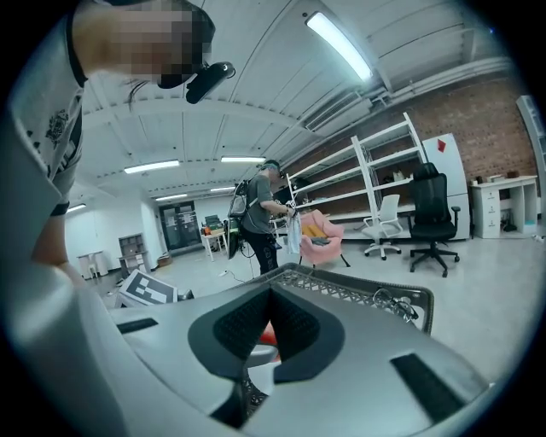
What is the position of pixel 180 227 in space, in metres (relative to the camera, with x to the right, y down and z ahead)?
(-3.314, 0.331, 4.078)

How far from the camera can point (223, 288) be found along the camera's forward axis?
1.54 metres

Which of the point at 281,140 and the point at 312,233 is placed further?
the point at 281,140

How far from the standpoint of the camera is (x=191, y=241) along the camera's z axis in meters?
4.24

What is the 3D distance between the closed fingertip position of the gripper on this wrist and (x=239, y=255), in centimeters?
310.5

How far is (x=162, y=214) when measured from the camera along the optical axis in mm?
3808

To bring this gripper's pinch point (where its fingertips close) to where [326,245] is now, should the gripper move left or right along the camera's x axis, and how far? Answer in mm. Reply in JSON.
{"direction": "right", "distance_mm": 581}

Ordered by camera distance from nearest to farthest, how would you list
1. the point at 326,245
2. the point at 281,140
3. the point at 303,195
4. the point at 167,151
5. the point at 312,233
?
the point at 326,245 < the point at 312,233 < the point at 167,151 < the point at 281,140 < the point at 303,195

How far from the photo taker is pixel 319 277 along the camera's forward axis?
0.45 m

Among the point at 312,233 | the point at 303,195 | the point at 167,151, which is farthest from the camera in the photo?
the point at 303,195

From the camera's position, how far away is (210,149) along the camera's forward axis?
2302 millimetres

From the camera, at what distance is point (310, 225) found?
1635 mm

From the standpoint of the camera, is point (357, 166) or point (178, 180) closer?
point (357, 166)

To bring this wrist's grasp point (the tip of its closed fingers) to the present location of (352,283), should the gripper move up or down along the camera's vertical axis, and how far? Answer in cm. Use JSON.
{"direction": "down", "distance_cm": 15.0}

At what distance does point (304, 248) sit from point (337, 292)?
102.2 cm

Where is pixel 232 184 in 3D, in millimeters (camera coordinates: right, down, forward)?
(-1441, -1203, 4455)

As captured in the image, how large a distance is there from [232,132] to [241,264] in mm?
2432

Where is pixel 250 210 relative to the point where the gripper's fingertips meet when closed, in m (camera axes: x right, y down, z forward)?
(-0.180, -0.119, 0.971)

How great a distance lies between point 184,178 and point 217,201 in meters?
1.64

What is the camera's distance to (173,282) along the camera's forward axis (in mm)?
1915

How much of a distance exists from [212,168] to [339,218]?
3.25m

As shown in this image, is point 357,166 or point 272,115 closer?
point 272,115

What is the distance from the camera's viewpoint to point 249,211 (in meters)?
1.08

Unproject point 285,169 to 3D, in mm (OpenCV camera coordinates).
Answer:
(368, -1413, 3595)

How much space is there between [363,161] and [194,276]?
136.09 inches

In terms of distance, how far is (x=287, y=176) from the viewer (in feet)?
9.60

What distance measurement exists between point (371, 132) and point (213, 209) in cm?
506.8
